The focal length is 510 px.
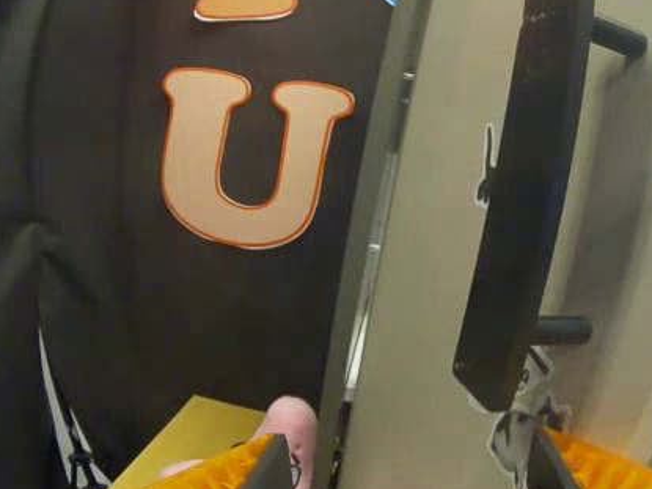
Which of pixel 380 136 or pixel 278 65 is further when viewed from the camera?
pixel 278 65

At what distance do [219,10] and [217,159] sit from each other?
0.268 metres

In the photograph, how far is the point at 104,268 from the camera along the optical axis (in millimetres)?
758

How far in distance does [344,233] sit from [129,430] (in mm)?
575

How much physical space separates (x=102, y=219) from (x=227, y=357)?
1.041 ft

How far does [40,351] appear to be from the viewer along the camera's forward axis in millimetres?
735

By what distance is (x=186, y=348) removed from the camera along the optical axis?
79.8cm

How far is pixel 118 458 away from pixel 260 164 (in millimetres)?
679

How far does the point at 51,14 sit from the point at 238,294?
0.595 meters

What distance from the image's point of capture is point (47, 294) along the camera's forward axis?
2.398ft

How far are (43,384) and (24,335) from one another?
0.118 metres

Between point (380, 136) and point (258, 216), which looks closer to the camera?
point (380, 136)

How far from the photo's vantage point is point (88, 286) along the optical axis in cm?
75.4

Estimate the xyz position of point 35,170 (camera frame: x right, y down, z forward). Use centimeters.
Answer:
(-45.7, -11.6, 68.1)

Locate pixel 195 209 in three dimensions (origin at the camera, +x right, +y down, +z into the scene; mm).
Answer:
(-201, -57, 751)

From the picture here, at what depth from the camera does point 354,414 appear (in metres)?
0.364

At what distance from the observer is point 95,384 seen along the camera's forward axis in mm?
791

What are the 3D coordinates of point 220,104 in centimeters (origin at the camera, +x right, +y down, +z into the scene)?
(-16.4, -23.3, 71.9)

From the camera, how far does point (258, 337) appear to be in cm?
78.4

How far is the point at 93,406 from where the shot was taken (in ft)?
2.613
